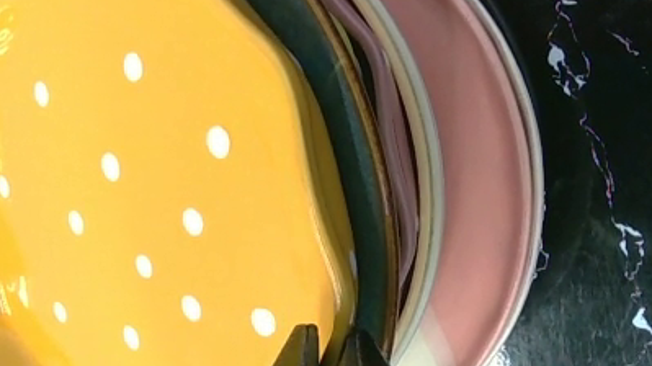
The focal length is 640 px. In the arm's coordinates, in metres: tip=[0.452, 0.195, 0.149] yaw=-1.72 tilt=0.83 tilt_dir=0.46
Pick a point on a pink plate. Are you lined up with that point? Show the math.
Pink plate: at (484, 273)
Going straight down, the gripper lands at: (468, 266)
Error right in the picture ~ 0.006 m
Error up in the picture ~ -0.002 m
Picture right, in the arm's axes = (cos(yaw), sin(yaw)) = (cos(-1.72), sin(-1.72)) = (-0.149, -0.989)
Picture up, in the arm's axes = (-sin(yaw), cos(yaw)) = (0.989, -0.149)
Move = error right * picture right + error up * picture up = 0.006 * (-0.149, -0.989) + (-0.002) * (0.989, -0.149) = (-0.003, -0.006) m
Goal = tip + move = (0.452, 0.195) + (-0.003, -0.006) = (0.449, 0.189) m
Distance to move = sqrt((-0.003)**2 + (-0.006)**2) = 0.007 m
Lined up (within 0.02 m)? 0.007 < 0.02, so yes
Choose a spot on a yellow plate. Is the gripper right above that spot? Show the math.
Yellow plate: at (131, 209)
Going straight down, the gripper lands at: (468, 266)
Error right in the picture ~ -0.072 m
Error up in the picture ~ 0.025 m
Picture right, in the arm's axes = (cos(yaw), sin(yaw)) = (cos(-1.72), sin(-1.72)) = (-0.149, -0.989)
Picture up, in the arm's axes = (-sin(yaw), cos(yaw)) = (0.989, -0.149)
Move = error right * picture right + error up * picture up = -0.072 * (-0.149, -0.989) + 0.025 * (0.989, -0.149) = (0.035, 0.067) m
Goal = tip + move = (0.452, 0.195) + (0.035, 0.067) = (0.487, 0.262) m
Distance to move = sqrt(0.035**2 + 0.067**2) = 0.076 m
Lined up (within 0.02 m)? 0.076 >= 0.02, so no
